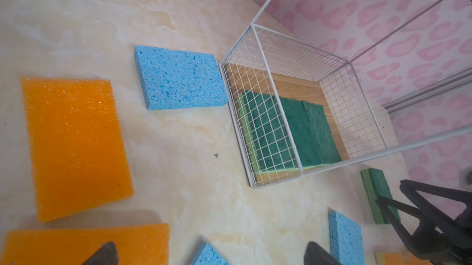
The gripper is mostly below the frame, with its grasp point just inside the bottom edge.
Per the wrist feed, pointing the jaws at the orange sponge at x=31, y=262 needs a move down.
Relative to the gripper, the orange sponge at x=31, y=262 is on the left.
Looking down the gripper's axis, the fingertips are behind the orange sponge at x=31, y=262 by 0.9 inches.
